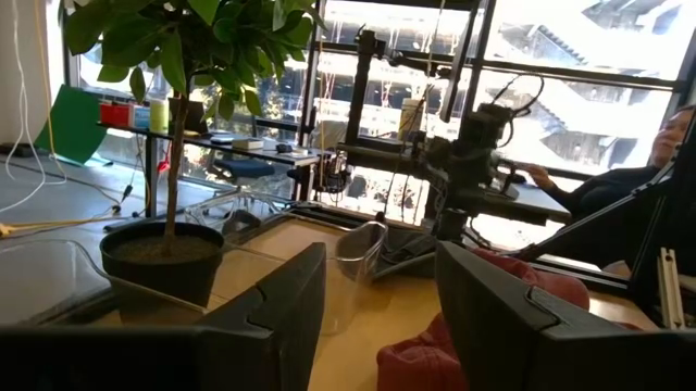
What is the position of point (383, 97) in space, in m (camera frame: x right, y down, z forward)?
(0.246, -0.780, 2.690)

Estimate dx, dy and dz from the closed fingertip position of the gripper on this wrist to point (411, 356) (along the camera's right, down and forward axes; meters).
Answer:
(0.049, 0.135, 0.233)

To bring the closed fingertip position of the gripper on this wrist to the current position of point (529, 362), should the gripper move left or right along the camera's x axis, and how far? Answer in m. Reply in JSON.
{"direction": "right", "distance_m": 0.021}

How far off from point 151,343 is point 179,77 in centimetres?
30.1

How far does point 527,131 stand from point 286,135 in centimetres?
234.1

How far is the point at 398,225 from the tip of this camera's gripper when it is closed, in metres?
0.756

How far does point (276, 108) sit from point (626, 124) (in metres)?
3.191

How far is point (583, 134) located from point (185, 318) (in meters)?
3.642

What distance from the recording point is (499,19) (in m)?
3.093

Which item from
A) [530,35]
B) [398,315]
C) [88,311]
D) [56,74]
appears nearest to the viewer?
[88,311]

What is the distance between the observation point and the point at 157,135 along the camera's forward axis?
7.899ft

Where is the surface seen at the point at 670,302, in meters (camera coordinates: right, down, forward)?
(0.537, 0.174, 0.586)

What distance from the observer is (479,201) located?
72.1 centimetres

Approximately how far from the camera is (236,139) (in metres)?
2.520

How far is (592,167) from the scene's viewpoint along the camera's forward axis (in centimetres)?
316.8

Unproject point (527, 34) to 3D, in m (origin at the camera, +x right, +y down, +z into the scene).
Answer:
(1.539, -1.438, 3.037)

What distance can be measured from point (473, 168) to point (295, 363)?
575mm

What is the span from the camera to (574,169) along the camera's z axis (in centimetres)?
321.9

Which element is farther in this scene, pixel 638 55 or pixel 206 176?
pixel 206 176

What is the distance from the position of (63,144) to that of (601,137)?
5491mm

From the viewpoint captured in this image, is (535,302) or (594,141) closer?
(535,302)

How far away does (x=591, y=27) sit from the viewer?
2864mm

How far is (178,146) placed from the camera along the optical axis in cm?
36.8

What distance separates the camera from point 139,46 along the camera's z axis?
27.6cm

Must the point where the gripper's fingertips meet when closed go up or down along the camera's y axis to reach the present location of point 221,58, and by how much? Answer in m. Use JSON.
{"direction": "up", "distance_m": 0.137}

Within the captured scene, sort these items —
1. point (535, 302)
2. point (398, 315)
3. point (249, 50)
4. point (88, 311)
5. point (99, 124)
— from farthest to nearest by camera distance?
point (99, 124), point (398, 315), point (88, 311), point (249, 50), point (535, 302)

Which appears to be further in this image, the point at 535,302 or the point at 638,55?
the point at 638,55
